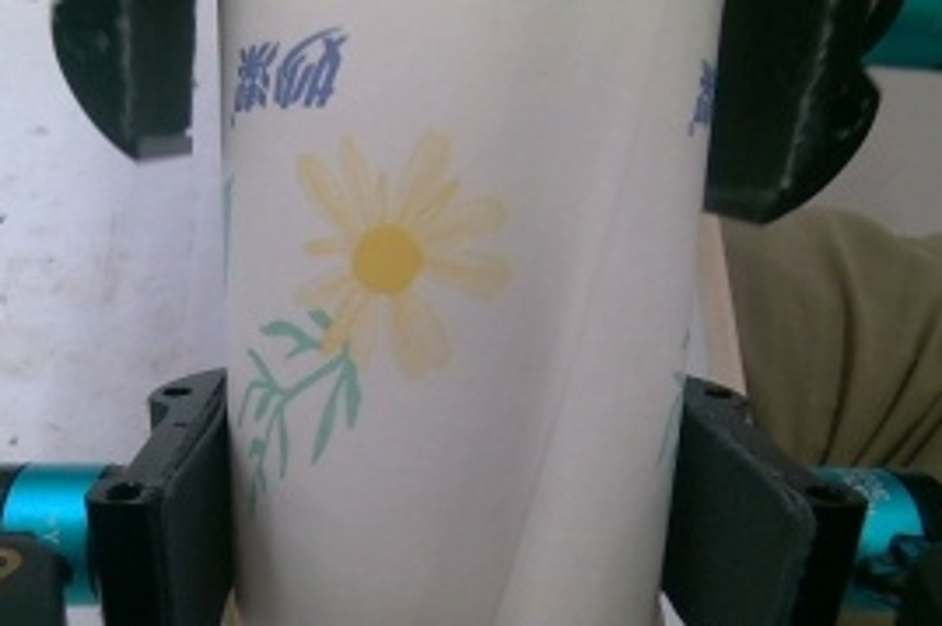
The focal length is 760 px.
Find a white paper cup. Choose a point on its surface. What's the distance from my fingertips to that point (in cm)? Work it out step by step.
Where the fingertips would meet: at (440, 461), depth: about 11.2 cm
White paper cup: at (467, 134), depth: about 6.7 cm
Forward = object depth - fingertip depth = 6.7 - 11.2 = -4.5 cm
Right of the fingertips: about -0.2 cm
Down from the fingertips: about -3.2 cm
Distance = sqrt(forward^2 + right^2 + down^2) = sqrt((-4.5)^2 + (-0.2)^2 + (-3.2)^2) = 5.5 cm
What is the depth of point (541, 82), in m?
0.07
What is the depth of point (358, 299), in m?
0.07
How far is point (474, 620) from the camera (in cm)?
7.8
